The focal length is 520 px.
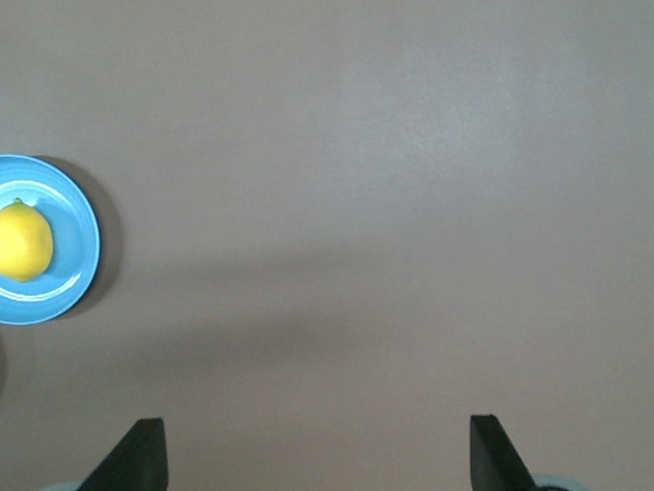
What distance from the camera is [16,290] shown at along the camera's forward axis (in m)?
0.63

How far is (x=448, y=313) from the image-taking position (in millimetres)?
615

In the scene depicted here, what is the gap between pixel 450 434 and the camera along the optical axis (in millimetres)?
634

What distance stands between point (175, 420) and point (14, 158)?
14.22 inches

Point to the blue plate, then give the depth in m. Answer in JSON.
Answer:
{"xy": [71, 248], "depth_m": 0.621}

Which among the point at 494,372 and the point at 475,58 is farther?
the point at 494,372

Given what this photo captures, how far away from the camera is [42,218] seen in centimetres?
59.7

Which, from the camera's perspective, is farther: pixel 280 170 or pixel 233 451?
pixel 233 451

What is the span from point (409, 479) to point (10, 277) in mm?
524

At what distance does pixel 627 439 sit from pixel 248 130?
596mm

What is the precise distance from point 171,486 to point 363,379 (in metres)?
0.28

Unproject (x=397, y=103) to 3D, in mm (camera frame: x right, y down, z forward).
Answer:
(82, -163, 589)

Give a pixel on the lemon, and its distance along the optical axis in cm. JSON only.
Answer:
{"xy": [22, 242], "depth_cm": 57.2}

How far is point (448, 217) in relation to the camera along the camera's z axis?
1.972 ft

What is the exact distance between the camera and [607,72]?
0.57m

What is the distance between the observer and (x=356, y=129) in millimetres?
595

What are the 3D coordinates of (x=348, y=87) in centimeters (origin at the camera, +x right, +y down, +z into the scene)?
(2.5, -18.1, 59.0)

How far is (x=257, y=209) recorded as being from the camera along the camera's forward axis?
61.3cm
